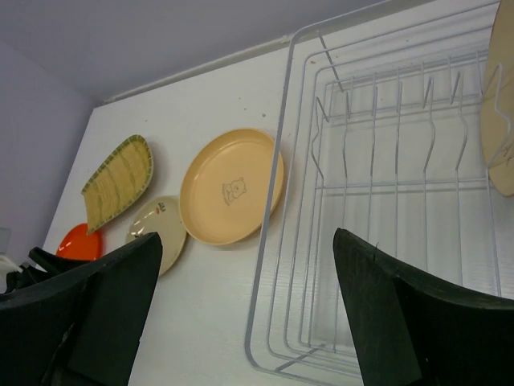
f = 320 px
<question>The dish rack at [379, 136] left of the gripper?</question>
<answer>No</answer>
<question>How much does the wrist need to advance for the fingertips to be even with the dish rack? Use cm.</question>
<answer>25.3</answer>
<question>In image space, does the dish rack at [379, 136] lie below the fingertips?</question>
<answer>No</answer>
